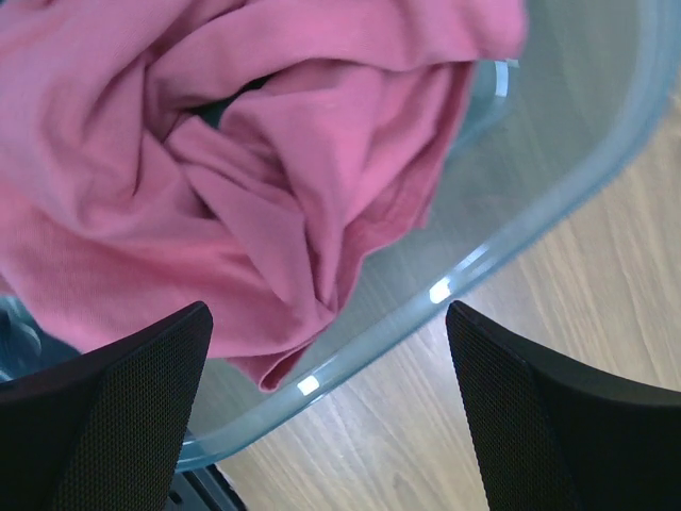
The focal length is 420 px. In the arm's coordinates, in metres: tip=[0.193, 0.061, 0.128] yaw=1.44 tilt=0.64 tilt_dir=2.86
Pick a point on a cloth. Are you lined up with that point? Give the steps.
Cloth: pixel (140, 212)
Going straight down, the gripper lands at: (318, 277)
Gap right in the image ≈ -0.072 m
Gap up in the image ≈ 0.033 m
Image right, in the arm's axes = (cos(yaw), sin(yaw)) = (cos(1.44), sin(1.44)) = (0.130, 0.991)
Image up, in the arm's axes = (-sin(yaw), cos(yaw)) = (-0.991, 0.130)
Move = gap right * image right + gap up * image up = -0.072 * (0.130, 0.991) + 0.033 * (-0.991, 0.130) = (-0.042, -0.067) m
Goal = tip + move = (0.193, 0.061) + (-0.042, -0.067) = (0.151, -0.006) m
Length of the move = sqrt((-0.042)^2 + (-0.067)^2) = 0.079 m
Lined up (within 0.02 m)? 0.079 >= 0.02, so no
